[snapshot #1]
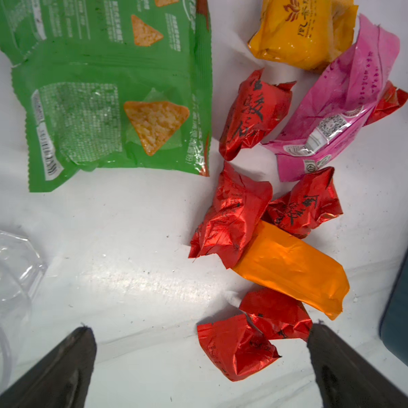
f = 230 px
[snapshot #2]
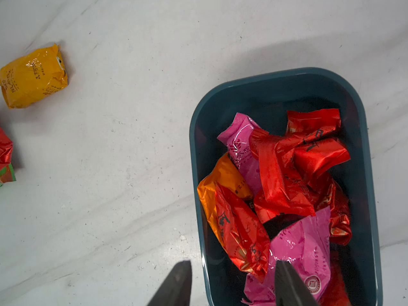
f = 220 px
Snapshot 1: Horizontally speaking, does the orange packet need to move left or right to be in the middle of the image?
left
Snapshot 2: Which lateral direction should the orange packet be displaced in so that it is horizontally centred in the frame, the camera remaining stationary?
right
